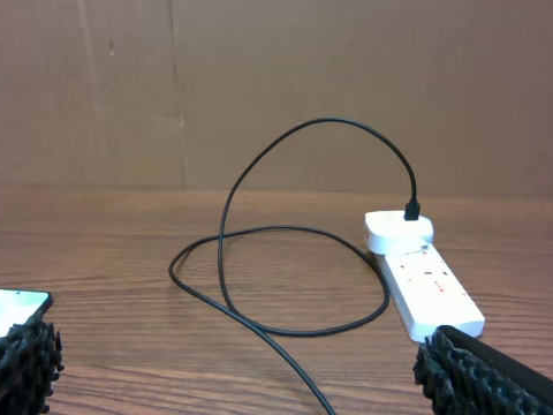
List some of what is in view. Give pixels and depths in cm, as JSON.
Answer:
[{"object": "white socket", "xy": [423, 277], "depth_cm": 37.6}]

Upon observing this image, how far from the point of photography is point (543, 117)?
0.57 m

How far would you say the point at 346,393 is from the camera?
0.29 metres

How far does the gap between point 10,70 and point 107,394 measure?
544mm

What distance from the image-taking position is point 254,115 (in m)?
0.58

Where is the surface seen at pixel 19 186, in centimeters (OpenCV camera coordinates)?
(-47.0, -3.9, 64.5)

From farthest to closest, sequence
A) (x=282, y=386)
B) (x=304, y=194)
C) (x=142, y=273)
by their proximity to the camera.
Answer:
1. (x=304, y=194)
2. (x=142, y=273)
3. (x=282, y=386)

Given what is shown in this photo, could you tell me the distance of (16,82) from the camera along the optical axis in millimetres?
567

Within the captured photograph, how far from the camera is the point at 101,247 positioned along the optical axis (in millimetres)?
465

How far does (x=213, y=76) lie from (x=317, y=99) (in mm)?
160

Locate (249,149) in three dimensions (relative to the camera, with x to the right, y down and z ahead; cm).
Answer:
(-4.5, -9.4, 60.3)

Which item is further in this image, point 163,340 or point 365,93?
point 365,93

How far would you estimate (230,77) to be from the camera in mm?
557

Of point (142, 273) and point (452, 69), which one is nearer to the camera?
point (142, 273)

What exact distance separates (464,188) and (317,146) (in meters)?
0.25

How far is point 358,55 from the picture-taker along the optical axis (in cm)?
54.0

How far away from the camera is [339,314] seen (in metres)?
0.36

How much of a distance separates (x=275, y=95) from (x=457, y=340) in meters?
0.52
